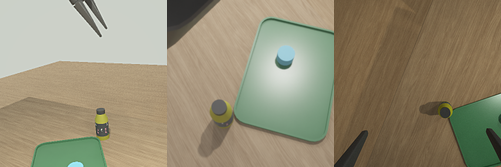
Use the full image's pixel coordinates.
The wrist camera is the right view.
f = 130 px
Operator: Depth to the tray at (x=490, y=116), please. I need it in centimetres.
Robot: Roughly 42.9 centimetres
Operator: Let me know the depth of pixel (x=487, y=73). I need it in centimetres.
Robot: Roughly 43.9 centimetres
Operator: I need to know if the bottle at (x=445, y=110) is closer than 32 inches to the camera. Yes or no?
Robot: Yes
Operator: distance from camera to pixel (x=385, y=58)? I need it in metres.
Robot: Roughly 1.332 metres
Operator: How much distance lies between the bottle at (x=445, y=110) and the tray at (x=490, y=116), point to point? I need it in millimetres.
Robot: Roughly 191 millimetres
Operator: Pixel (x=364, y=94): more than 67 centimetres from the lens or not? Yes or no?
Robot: Yes
